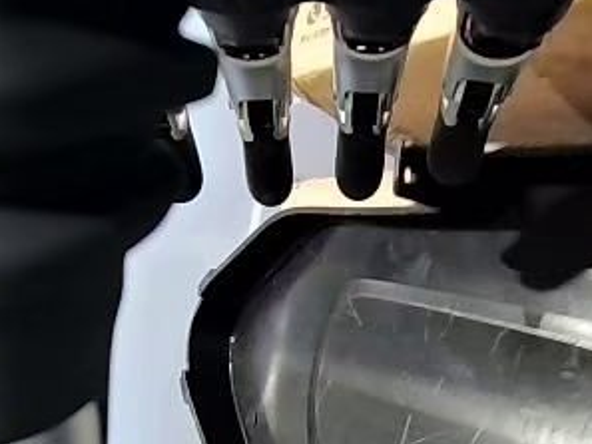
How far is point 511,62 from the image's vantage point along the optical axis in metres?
0.110

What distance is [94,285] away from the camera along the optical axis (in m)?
0.057

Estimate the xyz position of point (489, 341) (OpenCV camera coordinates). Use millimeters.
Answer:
(53, 33, 167)

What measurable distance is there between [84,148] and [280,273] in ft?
0.643

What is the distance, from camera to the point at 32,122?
4.5cm

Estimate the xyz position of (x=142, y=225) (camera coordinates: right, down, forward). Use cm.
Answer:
(-1.4, 0.1, 6.0)

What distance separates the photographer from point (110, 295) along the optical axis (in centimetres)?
6.2

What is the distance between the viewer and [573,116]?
0.163 meters

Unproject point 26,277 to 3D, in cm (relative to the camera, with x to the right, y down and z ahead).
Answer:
(-2.0, 0.4, 4.7)

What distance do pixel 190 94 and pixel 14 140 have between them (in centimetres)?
2.0

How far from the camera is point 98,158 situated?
0.172 ft

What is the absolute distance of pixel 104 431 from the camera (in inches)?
2.51

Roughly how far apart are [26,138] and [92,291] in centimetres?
1.7

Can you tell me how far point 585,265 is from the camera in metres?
0.153

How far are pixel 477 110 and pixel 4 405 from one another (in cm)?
10.3

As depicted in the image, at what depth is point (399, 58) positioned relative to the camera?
12.8 cm
